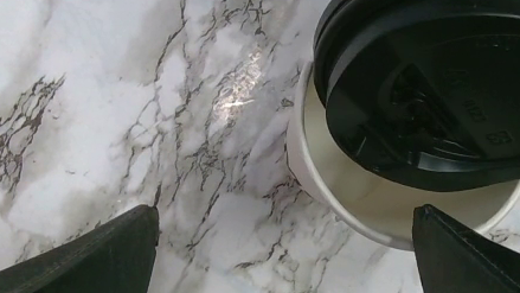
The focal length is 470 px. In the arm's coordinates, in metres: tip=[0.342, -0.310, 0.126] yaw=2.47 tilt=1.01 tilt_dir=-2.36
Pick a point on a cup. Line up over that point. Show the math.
Cup: at (377, 205)
Spot straight below the gripper: (254, 217)
Gap right in the picture ≈ 0.040 m
Gap up in the picture ≈ 0.005 m
Picture right, in the arm's axes = (cos(yaw), sin(yaw)) = (cos(2.47), sin(2.47)) = (-0.783, 0.622)
Picture up, in the arm's axes = (-sin(yaw), cos(yaw)) = (-0.622, -0.783)
Move = gap right × picture right + gap up × picture up = 0.040 × (-0.783, 0.622) + 0.005 × (-0.622, -0.783) = (-0.034, 0.021) m
New position = tip + move = (0.342, -0.310) + (-0.034, 0.021) = (0.308, -0.289) m
Distance to move = √((-0.034)² + 0.021²) = 0.040 m
Lined up before the move (within 0.02 m)? 0.040 ≥ 0.02, so no
